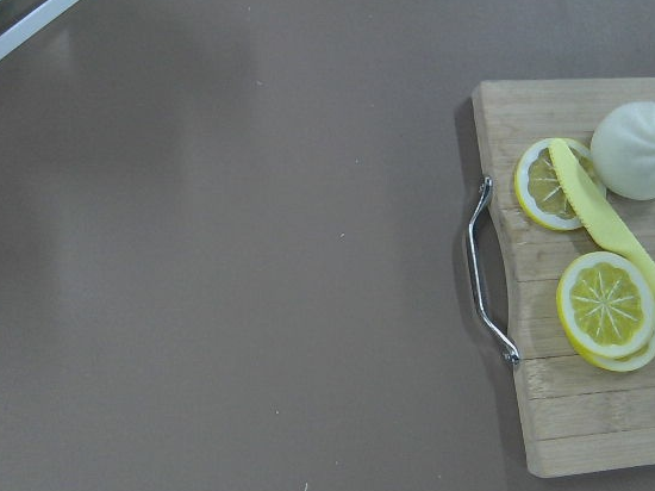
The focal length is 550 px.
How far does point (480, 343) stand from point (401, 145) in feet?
0.425

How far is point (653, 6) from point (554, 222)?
19.8 cm

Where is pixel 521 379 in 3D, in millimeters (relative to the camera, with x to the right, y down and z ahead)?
(110, 76, 312)

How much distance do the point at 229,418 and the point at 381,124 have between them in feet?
0.649

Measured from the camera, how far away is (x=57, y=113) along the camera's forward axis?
1.076 ft

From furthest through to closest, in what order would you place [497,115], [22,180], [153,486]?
[497,115] > [22,180] > [153,486]

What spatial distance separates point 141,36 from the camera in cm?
34.6

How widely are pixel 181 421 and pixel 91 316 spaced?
0.076 metres

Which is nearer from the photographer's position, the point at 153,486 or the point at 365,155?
the point at 153,486

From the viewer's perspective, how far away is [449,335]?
1.059ft

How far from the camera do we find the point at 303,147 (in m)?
0.340

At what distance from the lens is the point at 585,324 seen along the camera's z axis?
0.301m

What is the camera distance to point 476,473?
306 millimetres

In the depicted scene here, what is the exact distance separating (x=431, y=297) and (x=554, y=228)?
0.082 metres

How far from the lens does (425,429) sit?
30.9 centimetres

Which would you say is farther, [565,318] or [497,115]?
[497,115]

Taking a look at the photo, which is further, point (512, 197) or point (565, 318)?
point (512, 197)

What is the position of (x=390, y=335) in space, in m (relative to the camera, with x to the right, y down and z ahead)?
(0.036, 0.052, 0.319)

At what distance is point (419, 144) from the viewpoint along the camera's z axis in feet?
1.147

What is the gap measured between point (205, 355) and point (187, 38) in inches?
7.70

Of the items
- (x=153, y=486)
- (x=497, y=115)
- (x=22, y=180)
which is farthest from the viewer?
(x=497, y=115)

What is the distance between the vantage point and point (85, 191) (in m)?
0.319

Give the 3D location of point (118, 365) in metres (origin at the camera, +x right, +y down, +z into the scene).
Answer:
(-0.113, 0.065, 0.298)
